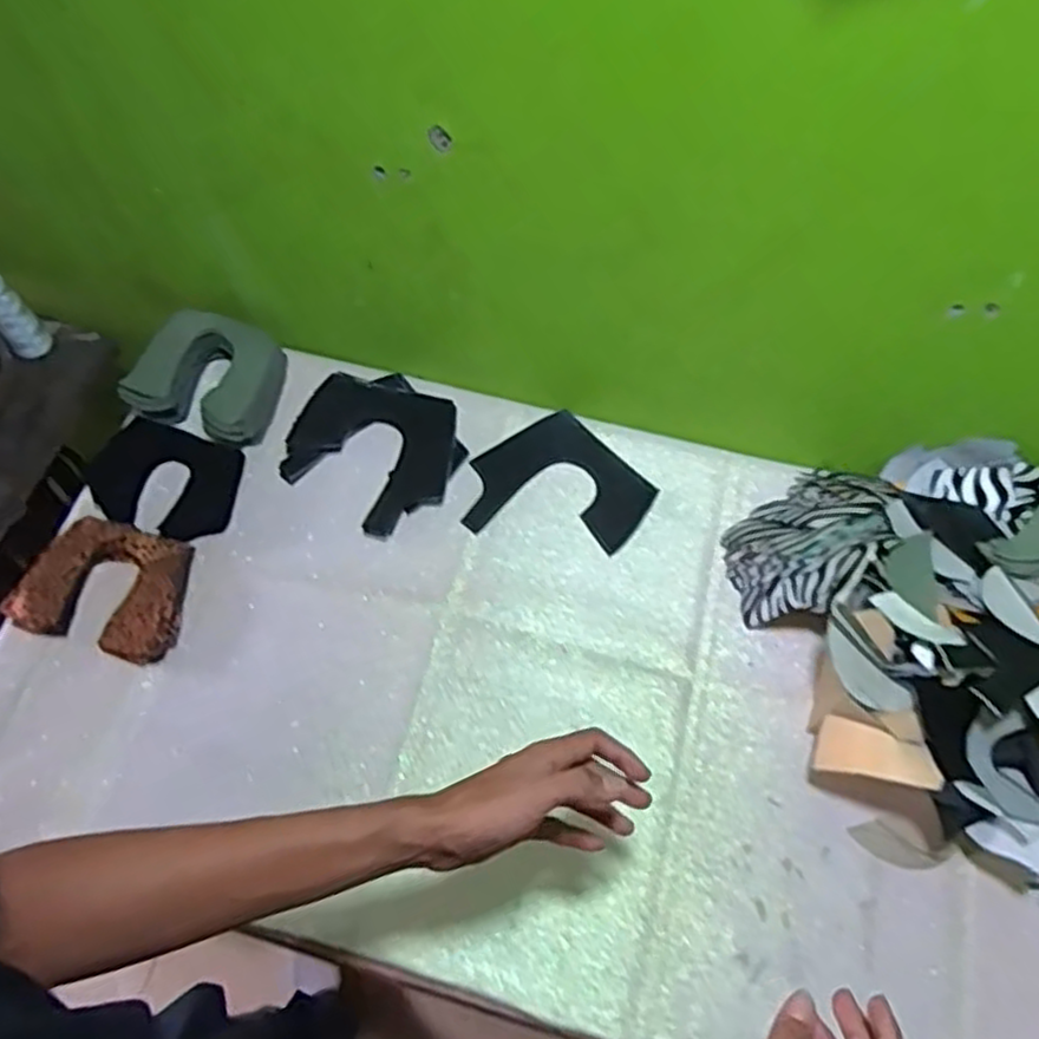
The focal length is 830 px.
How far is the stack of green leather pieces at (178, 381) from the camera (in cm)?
94.7
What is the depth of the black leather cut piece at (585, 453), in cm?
92.9
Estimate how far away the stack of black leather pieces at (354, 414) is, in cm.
94.4
